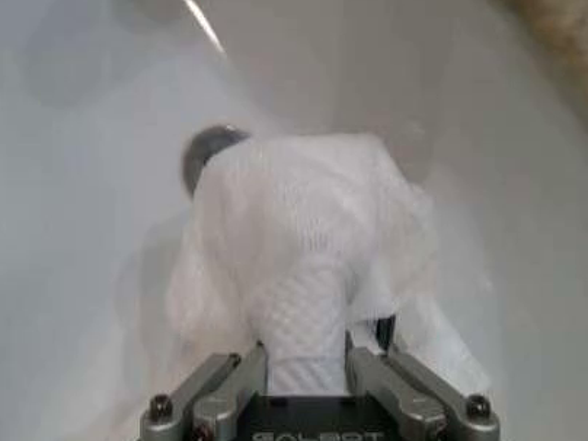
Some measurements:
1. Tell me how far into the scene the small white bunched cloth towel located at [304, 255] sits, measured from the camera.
7.0 inches
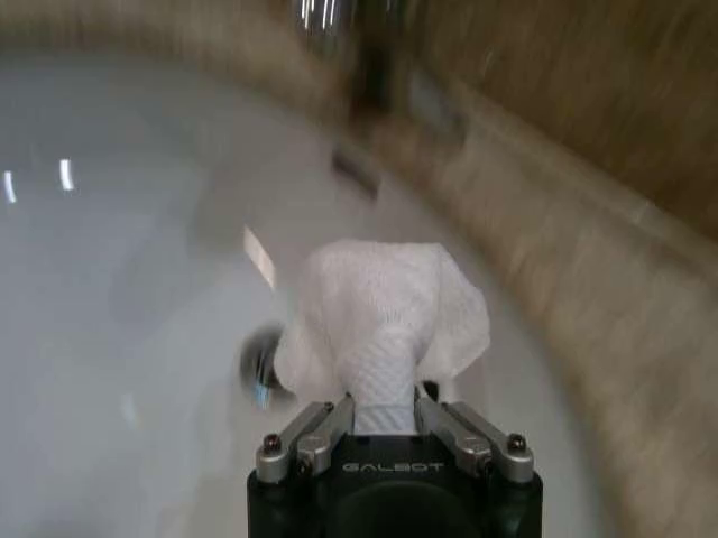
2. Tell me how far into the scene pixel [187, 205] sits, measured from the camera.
13.7 inches
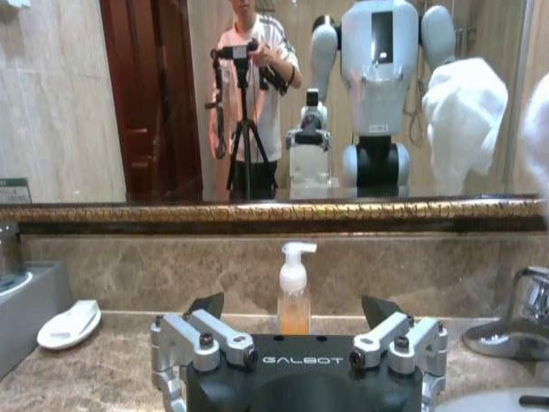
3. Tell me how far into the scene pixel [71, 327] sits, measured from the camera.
20.4 inches
